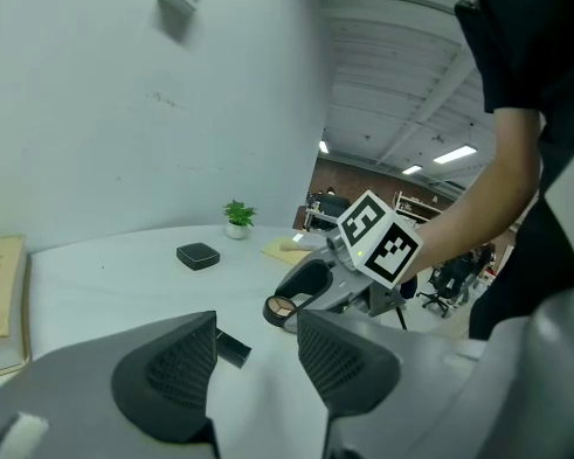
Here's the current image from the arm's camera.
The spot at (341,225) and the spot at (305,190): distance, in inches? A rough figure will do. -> 70 inches
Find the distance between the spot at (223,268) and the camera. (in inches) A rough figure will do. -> 13 inches
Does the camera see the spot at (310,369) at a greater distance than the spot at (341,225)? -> no
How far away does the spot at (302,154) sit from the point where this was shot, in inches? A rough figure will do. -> 56 inches
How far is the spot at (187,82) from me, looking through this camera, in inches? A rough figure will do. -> 12 inches
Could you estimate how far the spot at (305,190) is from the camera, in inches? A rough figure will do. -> 77 inches
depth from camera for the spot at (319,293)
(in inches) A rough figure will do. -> 8 inches
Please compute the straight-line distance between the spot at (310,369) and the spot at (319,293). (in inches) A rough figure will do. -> 5 inches
